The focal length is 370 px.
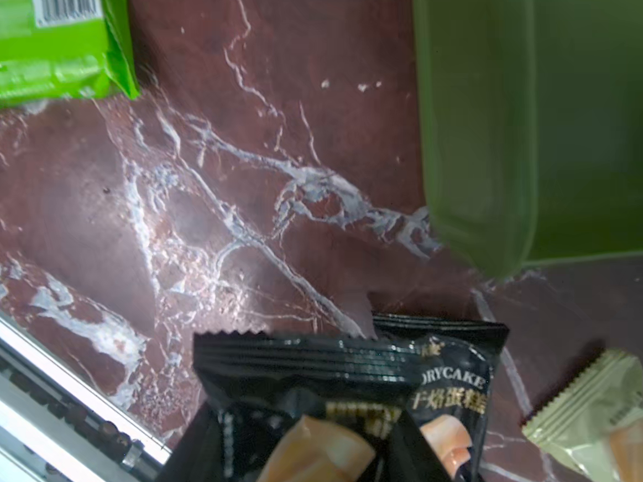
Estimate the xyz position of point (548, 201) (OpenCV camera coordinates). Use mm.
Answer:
(90, -16, 154)

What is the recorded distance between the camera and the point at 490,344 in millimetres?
154

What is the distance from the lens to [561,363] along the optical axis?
0.576ft

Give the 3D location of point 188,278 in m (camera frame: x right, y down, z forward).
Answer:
(-0.058, 0.015, 0.161)

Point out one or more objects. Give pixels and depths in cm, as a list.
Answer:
- spare black packet (456, 383): 15.7 cm
- cream packet (639, 454): 16.5 cm

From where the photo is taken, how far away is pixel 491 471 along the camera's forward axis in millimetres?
183

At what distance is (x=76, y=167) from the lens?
0.150 m

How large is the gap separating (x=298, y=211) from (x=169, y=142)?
0.199 ft

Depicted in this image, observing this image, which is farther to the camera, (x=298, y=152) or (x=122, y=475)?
(x=122, y=475)

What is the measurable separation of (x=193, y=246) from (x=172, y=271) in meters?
0.014

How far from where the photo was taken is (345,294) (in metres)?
0.165

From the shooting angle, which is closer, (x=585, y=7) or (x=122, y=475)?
(x=585, y=7)

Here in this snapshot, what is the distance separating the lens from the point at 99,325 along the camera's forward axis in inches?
6.40

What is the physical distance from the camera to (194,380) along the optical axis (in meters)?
0.168

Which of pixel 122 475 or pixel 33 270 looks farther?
pixel 122 475

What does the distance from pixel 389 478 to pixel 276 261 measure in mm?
95

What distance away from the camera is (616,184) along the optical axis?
0.507 feet

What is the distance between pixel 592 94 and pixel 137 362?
215 millimetres
